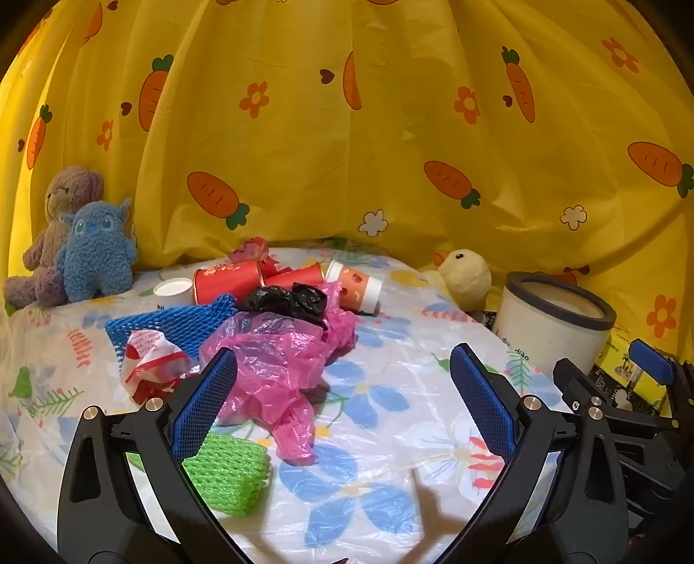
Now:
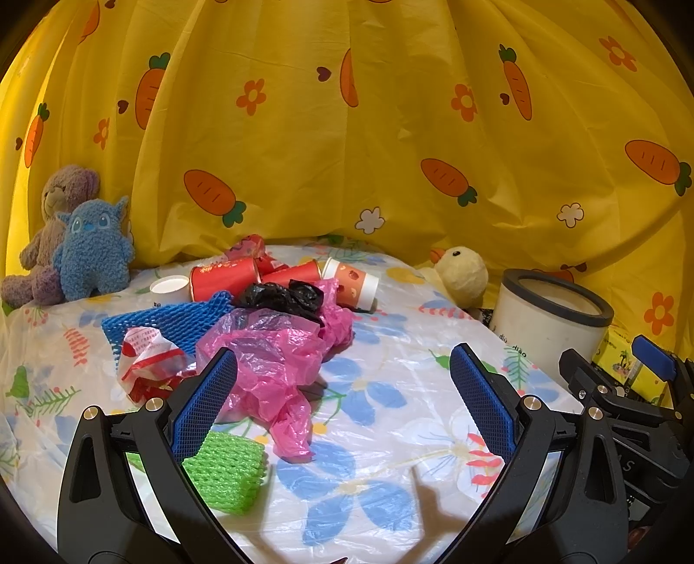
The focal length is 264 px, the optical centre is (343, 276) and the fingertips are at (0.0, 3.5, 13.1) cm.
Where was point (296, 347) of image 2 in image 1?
[299, 350]
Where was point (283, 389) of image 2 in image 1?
[286, 392]
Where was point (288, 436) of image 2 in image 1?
[291, 439]
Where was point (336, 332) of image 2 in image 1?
[340, 335]
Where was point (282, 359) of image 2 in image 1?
[285, 362]
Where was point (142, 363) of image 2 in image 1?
[145, 365]
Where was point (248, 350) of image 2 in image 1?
[252, 353]
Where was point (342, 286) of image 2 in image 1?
[345, 289]
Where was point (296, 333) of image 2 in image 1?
[299, 337]
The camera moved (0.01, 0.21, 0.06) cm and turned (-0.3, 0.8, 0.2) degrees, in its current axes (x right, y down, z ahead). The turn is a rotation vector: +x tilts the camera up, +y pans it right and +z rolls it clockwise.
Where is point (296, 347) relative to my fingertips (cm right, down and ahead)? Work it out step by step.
Match in image 1: (299, 350)
Lens distortion: small
With the camera's turn undone = (299, 350) rotated by (0.3, -0.8, -0.2) degrees = (296, 349)
Disparity in y = 349 - 347 = 2 px, too small to triangulate
Depth by eye ≈ 19.5 cm
Right of the camera ≈ -3.6 cm
Down from the camera ≈ 5.4 cm
From the fingertips = (right, down, depth) - fingertips = (-3.6, 5.4, 19.5) - (0.0, 3.5, 13.1) = (-3.6, 1.9, 6.4) cm
Between the fingers? no
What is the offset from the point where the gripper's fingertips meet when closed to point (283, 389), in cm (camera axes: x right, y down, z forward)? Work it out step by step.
Match in image 1: (286, 392)
Lens distortion: small
With the camera's turn undone = (286, 392) rotated by (0.3, -0.8, -0.2) degrees = (283, 391)
Disparity in y = 391 - 389 = 2 px, too small to triangulate
Depth by eye ≈ 18.4 cm
Right of the camera ≈ -4.6 cm
Down from the camera ≈ 8.6 cm
From the fingertips = (right, down, depth) - fingertips = (-4.6, 8.6, 18.4) - (0.0, 3.5, 13.1) = (-4.6, 5.1, 5.3) cm
Between the fingers? no
